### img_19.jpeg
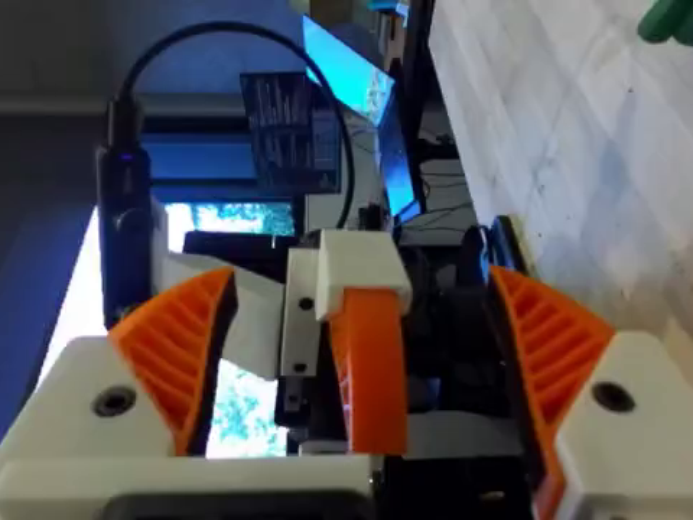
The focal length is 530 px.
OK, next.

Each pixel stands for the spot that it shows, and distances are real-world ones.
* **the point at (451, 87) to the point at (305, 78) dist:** 5 feet.
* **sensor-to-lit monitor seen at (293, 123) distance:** 7 feet.
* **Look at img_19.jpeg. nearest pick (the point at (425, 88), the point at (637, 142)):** The point at (637, 142).
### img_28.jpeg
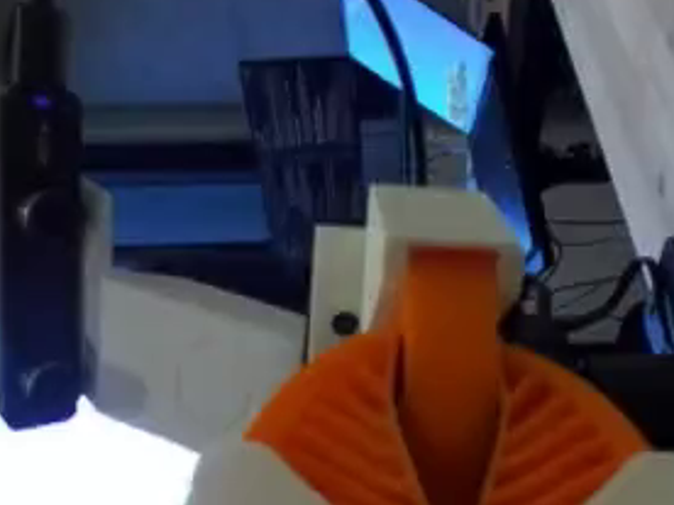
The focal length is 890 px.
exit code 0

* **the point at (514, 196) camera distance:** 4 feet.
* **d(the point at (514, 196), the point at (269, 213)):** 4 feet.
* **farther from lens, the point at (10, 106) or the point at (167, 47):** The point at (167, 47).
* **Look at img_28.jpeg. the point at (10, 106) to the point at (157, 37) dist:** 12 feet.
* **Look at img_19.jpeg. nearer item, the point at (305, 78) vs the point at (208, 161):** The point at (305, 78).
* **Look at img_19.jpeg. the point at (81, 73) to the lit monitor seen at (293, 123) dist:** 7 feet.
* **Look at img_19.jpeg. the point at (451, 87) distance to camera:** 2 feet.
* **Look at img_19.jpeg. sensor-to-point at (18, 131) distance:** 12 feet.
